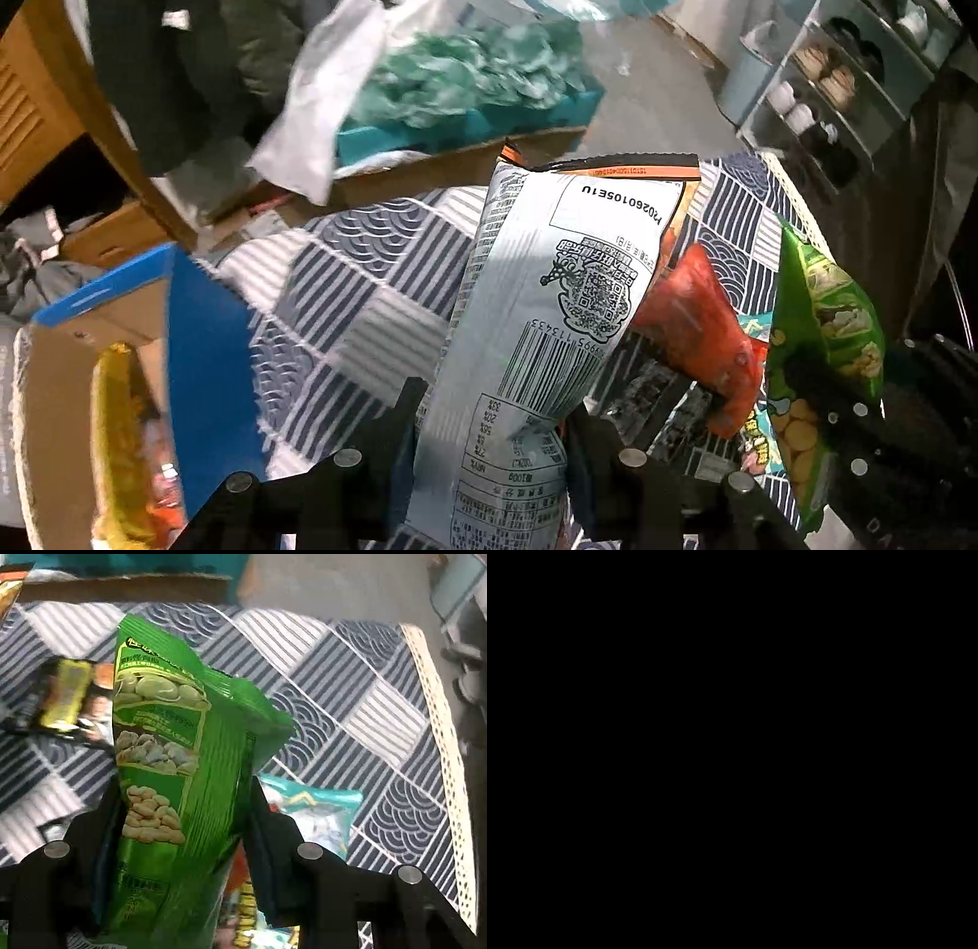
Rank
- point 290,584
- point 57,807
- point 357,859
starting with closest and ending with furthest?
point 57,807
point 357,859
point 290,584

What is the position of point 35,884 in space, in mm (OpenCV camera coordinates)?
(-43, 31, 61)

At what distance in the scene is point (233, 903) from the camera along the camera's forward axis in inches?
9.41

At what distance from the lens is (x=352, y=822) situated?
297mm

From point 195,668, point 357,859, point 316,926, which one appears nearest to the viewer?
point 316,926

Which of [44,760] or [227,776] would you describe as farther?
[44,760]

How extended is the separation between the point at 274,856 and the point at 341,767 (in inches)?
9.59

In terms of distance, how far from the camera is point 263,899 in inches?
3.19

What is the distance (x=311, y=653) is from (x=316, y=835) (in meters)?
0.177

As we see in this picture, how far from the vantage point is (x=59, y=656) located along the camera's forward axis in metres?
0.261

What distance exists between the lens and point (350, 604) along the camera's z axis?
3.086 ft

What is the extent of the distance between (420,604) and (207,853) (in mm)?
1256

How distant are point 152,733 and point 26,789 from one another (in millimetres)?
212

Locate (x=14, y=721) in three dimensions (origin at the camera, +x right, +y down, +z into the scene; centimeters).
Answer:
(-18.5, -2.0, 23.4)

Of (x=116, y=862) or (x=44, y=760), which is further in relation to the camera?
(x=44, y=760)

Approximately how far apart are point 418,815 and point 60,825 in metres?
0.320

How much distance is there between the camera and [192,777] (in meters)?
0.099

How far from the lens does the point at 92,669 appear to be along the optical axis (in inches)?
10.30

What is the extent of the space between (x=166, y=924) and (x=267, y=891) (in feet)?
0.118

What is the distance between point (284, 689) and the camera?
1.069 ft

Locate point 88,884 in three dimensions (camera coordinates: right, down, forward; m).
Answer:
(-0.033, 0.031, 0.069)

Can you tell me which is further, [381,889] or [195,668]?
[195,668]

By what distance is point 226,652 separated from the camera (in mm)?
315
